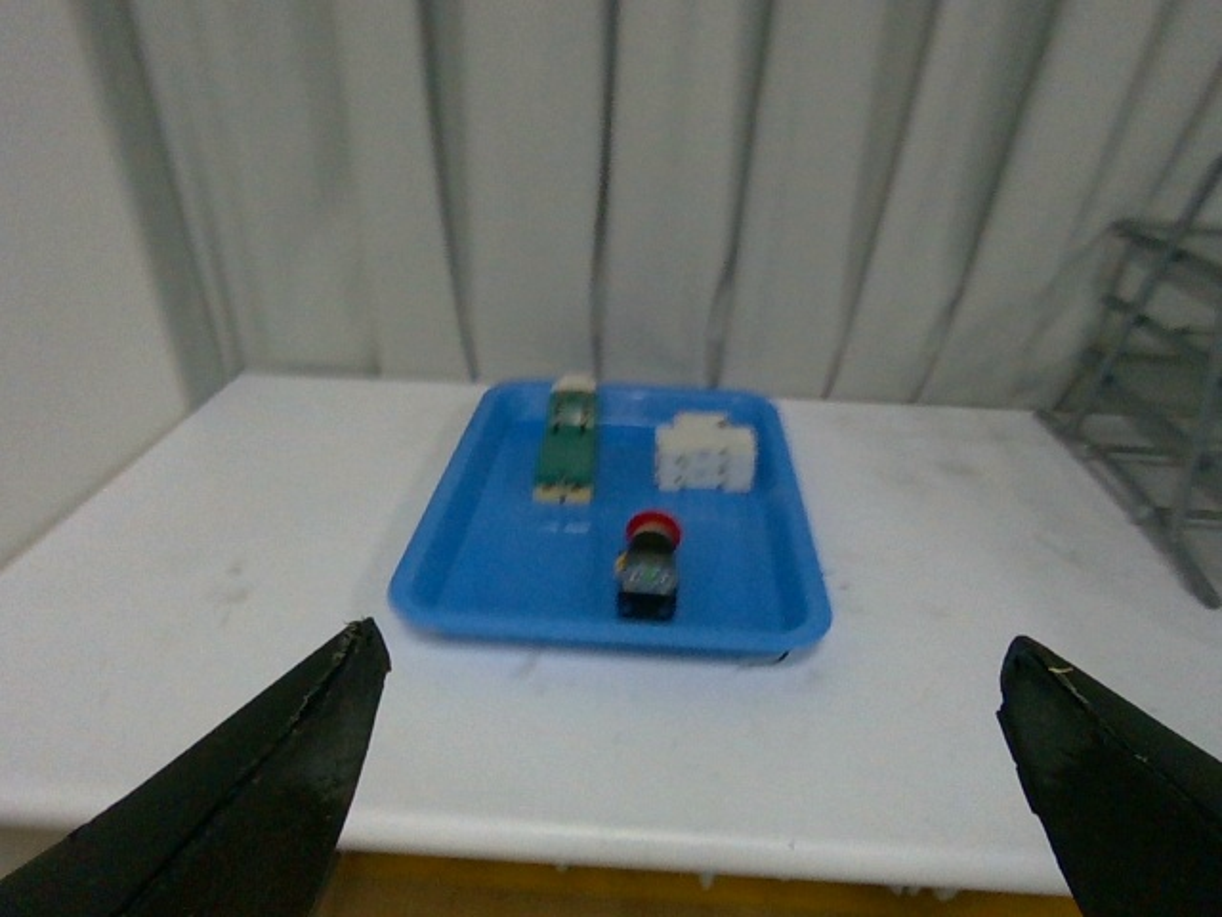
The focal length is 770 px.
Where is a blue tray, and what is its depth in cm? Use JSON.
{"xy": [478, 574], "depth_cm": 51.6}
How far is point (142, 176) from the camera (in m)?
0.63
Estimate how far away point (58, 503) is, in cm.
56.7
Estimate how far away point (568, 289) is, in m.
0.68
